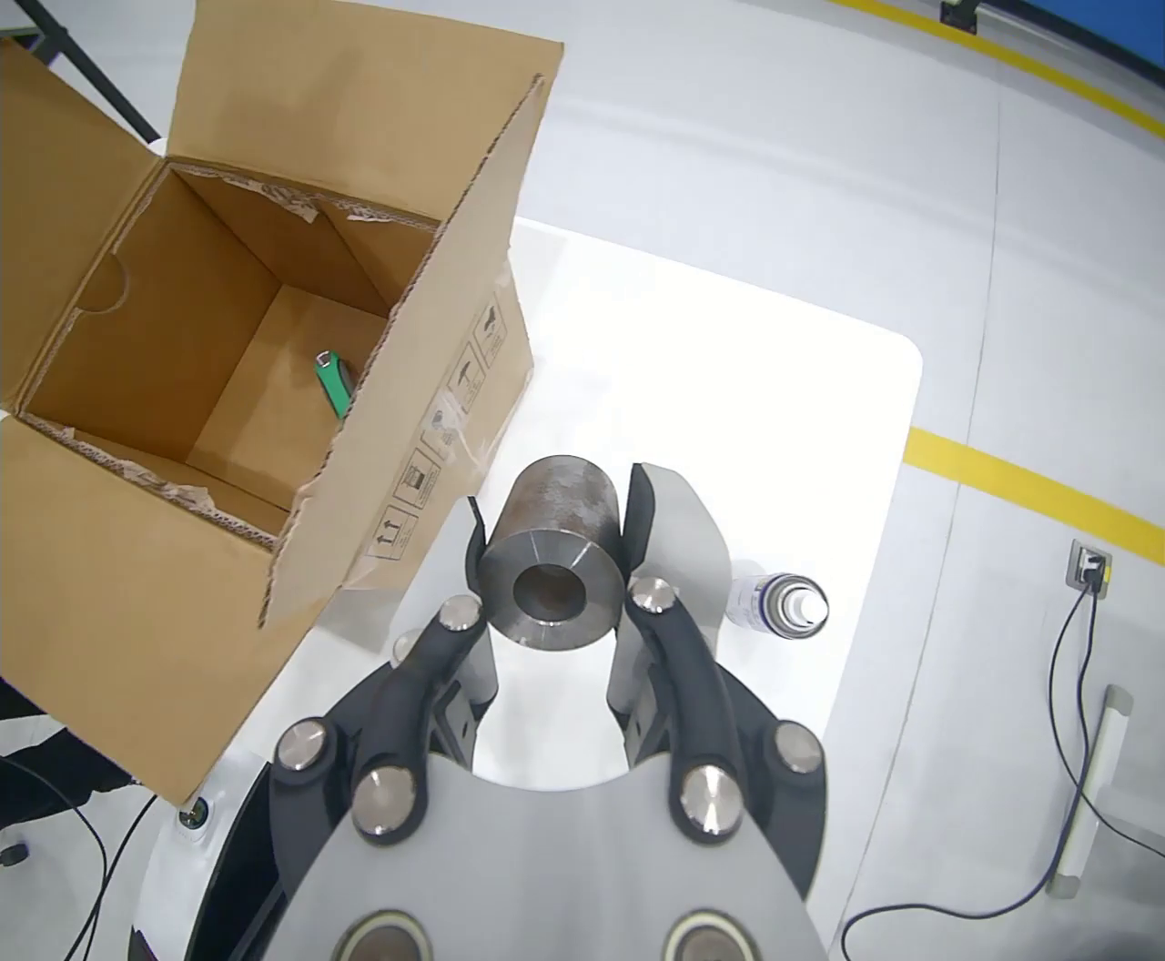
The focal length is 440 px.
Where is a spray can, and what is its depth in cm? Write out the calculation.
Pixel: (786, 605)
Edge pixels: (771, 633), (786, 574)
Apparent span = sqrt((786 - 771)^2 + (633 - 574)^2) = 61 px
True span ≈ 4.1 cm
Depth = focal length * true span / apparent span = 440 * 4.1 / 61 = 29.6 cm
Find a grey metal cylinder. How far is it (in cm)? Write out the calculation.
Pixel: (552, 579)
Edge pixels: (539, 461), (560, 650)
Apparent span = sqrt((560 - 539)^2 + (650 - 461)^2) = 190 px
True span ≈ 5.2 cm
Depth = focal length * true span / apparent span = 440 * 5.2 / 190 = 12.0 cm
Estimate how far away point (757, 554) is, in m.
0.39
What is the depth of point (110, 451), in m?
0.33
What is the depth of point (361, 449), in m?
0.18
